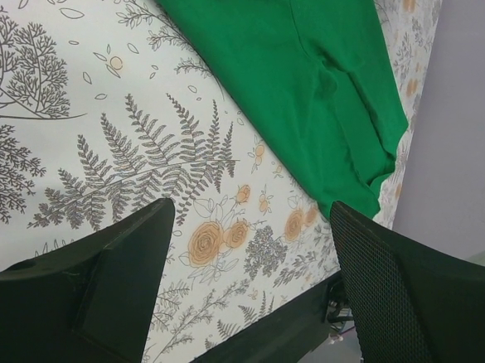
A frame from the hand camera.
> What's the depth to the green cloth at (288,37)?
It's 29.1 cm away.
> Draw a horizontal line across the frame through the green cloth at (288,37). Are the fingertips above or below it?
The fingertips appear below the green cloth at (288,37) in the frame.
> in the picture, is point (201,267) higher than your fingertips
No.
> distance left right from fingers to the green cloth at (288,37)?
Something like 3.3 cm to the right.
